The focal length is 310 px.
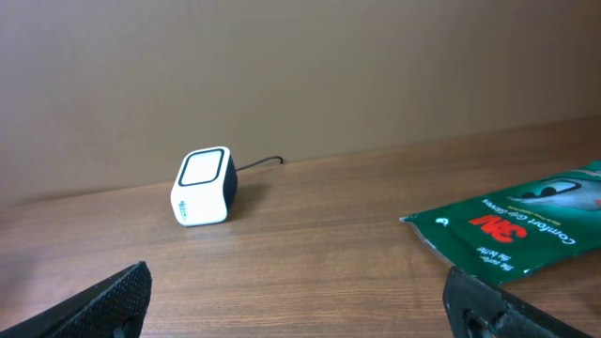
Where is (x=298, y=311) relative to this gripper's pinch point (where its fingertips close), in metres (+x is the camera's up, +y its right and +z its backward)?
(-0.111, 0.001, -0.213)

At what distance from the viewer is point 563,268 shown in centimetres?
28.8

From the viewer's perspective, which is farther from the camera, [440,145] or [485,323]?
[440,145]

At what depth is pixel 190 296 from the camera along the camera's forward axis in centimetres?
35.6

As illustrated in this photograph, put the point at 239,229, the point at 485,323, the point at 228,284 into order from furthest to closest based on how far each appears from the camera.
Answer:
the point at 239,229
the point at 228,284
the point at 485,323

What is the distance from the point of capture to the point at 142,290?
90mm

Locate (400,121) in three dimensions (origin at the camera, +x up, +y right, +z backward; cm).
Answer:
(8.9, 19.8, -58.5)

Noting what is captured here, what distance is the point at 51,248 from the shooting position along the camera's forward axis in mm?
525

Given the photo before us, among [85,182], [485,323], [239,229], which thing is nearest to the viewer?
[485,323]

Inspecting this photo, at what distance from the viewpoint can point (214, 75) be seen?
573mm

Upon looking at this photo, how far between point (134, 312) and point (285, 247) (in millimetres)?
323

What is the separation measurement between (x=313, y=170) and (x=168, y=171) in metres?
0.331

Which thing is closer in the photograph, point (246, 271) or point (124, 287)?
point (124, 287)

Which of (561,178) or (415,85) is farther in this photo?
(415,85)

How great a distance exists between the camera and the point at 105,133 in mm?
649

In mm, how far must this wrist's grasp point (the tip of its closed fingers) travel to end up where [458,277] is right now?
47

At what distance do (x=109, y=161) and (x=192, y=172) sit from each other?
300 millimetres

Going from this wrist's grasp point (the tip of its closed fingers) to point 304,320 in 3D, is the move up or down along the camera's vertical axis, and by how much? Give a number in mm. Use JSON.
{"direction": "down", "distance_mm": 114}

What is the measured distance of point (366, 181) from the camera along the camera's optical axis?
0.507 metres

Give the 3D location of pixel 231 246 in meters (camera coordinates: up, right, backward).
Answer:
(-0.110, -0.092, -0.425)

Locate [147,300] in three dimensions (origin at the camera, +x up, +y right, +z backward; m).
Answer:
(-0.042, -0.047, -0.095)

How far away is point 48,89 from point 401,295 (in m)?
0.742

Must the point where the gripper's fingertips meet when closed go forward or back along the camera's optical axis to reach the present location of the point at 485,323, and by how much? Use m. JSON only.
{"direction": "back", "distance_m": 0.020}

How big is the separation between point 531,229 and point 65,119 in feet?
2.705

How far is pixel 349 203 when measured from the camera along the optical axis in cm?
46.1

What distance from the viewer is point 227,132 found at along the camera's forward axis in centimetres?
62.4
